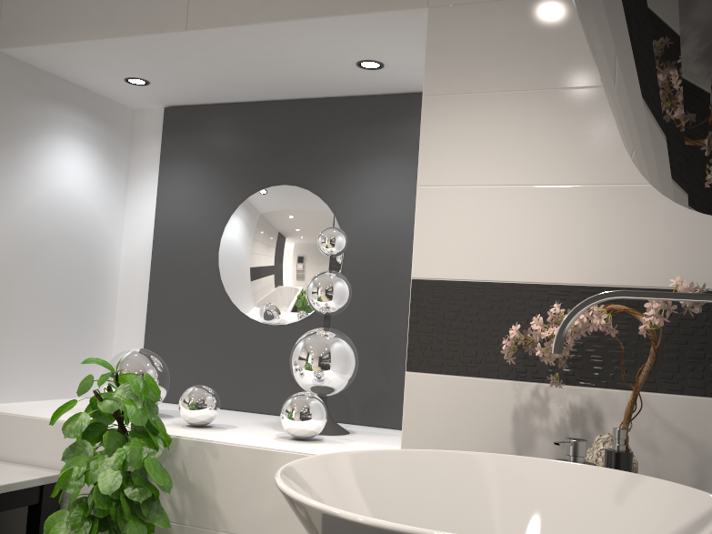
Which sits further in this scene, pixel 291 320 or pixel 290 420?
pixel 291 320

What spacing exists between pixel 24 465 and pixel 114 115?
5.60 feet

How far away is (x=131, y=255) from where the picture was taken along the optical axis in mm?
3887

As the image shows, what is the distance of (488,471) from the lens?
48.6 inches

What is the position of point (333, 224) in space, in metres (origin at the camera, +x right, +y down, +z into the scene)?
(-0.09, -0.16, 3.11)

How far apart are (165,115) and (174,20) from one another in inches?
40.7

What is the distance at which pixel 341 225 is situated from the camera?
344 cm

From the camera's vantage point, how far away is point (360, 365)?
11.0 ft

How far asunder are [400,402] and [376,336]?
289 mm

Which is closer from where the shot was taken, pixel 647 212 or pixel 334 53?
pixel 647 212

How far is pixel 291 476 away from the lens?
1014mm

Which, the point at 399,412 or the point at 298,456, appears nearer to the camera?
the point at 298,456

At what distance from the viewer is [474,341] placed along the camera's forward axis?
7.65ft

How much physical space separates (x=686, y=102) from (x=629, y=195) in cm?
141

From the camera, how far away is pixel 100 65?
3.31 m

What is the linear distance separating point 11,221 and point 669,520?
293 cm

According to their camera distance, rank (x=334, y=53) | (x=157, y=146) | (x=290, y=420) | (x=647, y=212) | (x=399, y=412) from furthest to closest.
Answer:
(x=157, y=146), (x=399, y=412), (x=334, y=53), (x=290, y=420), (x=647, y=212)

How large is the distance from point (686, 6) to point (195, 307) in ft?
10.7

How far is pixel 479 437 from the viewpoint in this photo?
2.30 meters

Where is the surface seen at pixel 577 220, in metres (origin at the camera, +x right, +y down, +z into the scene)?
(0.62, -0.13, 2.25)

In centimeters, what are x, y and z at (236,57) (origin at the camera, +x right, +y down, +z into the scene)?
(-46, -80, 309)

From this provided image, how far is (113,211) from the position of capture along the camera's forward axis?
12.6ft

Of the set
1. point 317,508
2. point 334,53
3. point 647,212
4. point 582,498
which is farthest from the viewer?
point 334,53
